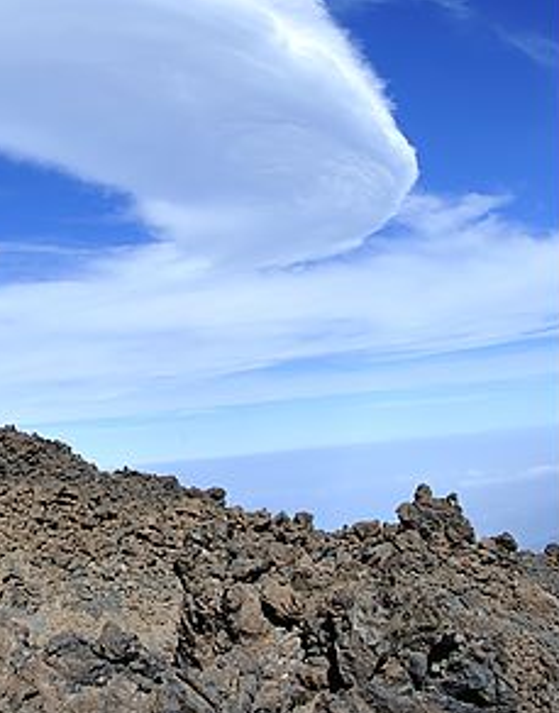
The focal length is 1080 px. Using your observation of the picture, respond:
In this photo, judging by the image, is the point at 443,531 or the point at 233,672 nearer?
the point at 233,672

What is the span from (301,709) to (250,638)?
1072mm

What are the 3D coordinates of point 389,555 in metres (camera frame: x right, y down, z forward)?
(1.51, 2.79, 15.72)

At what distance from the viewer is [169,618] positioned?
15234 mm

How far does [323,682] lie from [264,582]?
1.53 meters

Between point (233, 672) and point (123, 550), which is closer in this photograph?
point (233, 672)

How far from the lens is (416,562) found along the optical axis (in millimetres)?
15562

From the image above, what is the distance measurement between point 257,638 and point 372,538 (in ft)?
9.62

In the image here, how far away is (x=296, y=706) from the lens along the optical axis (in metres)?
13.9

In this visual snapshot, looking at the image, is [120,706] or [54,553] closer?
[120,706]

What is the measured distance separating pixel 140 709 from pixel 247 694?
1.47 m

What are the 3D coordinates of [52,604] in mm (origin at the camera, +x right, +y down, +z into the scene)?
(-3032, 3298, 14394)

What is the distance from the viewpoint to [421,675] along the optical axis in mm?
14030

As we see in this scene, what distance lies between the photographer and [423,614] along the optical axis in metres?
14.3

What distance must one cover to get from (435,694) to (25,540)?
608cm

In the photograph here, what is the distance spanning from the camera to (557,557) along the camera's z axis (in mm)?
17877

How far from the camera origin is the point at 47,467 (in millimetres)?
19122

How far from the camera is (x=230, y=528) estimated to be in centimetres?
1676

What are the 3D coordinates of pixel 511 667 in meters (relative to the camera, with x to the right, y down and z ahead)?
(2.79, 3.79, 13.89)

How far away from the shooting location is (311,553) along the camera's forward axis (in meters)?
16.5

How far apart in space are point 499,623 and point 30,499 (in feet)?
23.7
